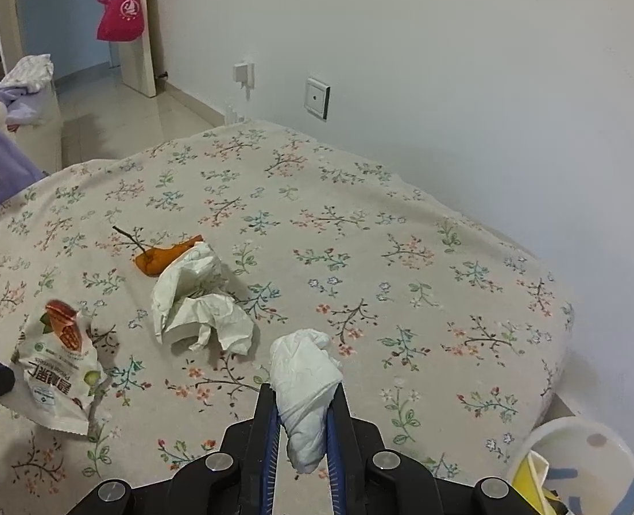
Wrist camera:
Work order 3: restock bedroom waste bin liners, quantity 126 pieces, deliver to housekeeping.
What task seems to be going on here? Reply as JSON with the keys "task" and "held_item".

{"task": "clearing litter off a cloth-covered surface", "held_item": "crumpled white tissue"}

Looking at this photo, is the spot at (x=446, y=247) farther from the camera than the spot at (x=436, y=436)? (yes/no)

Yes

Tell me the distance from the camera to the spot at (x=192, y=46). (Unit: inches) Just the number.

53.5

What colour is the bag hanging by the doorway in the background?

The bag hanging by the doorway is bright pink.

Tell me how much more distant the socket located at (x=317, y=98) is than the spot at (x=455, y=402). (Unit: inches) Just the number.

22.1

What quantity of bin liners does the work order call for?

The work order calls for 126 pieces.

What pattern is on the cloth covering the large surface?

Small floral sprigs

How much distance separates the camera from the crumpled white paper located at (x=198, y=305)? (Unit: inches) Just the number.

9.6

